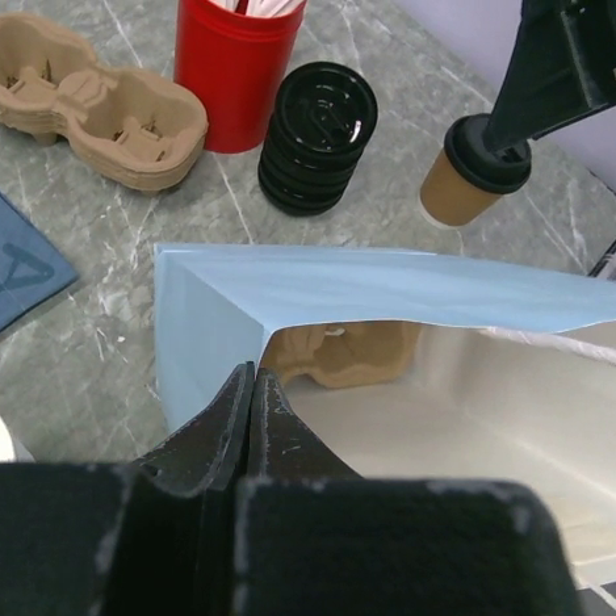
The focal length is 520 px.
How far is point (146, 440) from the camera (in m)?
0.394
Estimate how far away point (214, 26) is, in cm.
40.7
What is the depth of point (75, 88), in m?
0.436
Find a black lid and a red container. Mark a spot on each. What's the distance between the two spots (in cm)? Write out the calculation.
Black lid: pixel (503, 171), depth: about 45.9 cm
Red container: pixel (231, 55), depth: about 42.5 cm
Gap in the image plane: about 25.6 cm
Depth gap = 45.9 - 42.5 = 3.4 cm
Distance = sqrt(gap in the image plane^2 + depth gap^2) = sqrt(25.6^2 + 3.4^2) = 25.8 cm
